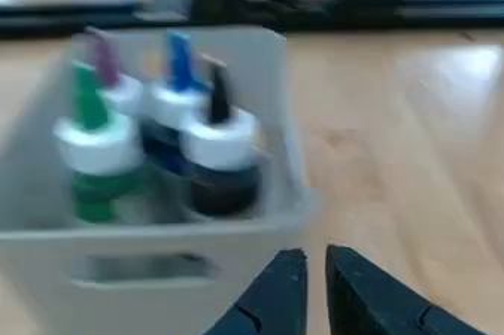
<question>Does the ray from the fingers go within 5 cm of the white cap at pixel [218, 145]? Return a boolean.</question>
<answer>true</answer>
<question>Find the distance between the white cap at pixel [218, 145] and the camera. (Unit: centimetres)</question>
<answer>18.7 cm</answer>
